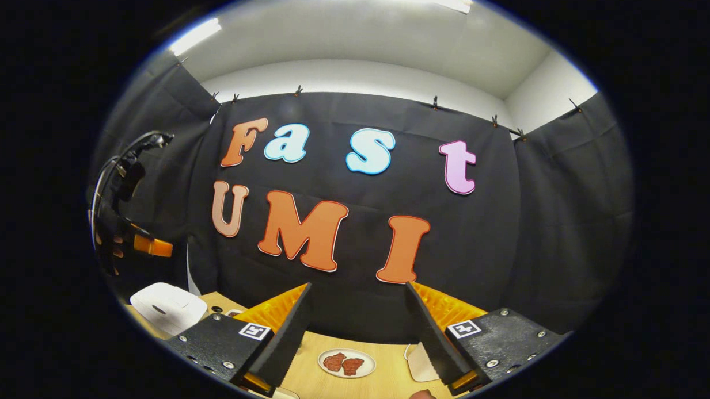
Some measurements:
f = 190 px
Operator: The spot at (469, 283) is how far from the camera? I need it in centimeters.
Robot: 56.3
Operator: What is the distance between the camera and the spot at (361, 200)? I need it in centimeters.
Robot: 67.8
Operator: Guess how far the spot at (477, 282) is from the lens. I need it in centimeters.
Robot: 55.8
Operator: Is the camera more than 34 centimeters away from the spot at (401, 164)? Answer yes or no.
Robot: Yes
